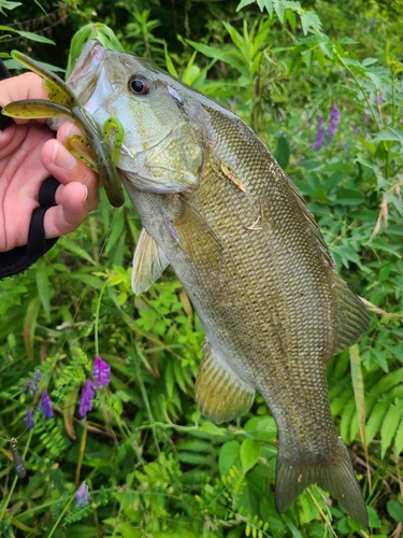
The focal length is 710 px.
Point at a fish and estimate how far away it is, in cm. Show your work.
Position in the image: (233, 260)
Edges: (96, 41), (366, 523)
Apparent span = √((366 − 96)² + (523 − 41)²) = 552 px
Real span ≈ 36.0 cm
Depth = focal length × real span ÷ apparent span = 710 × 36.0 ÷ 552 = 46.3 cm
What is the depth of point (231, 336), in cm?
48.2
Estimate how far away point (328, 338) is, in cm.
48.9
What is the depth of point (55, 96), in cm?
41.0
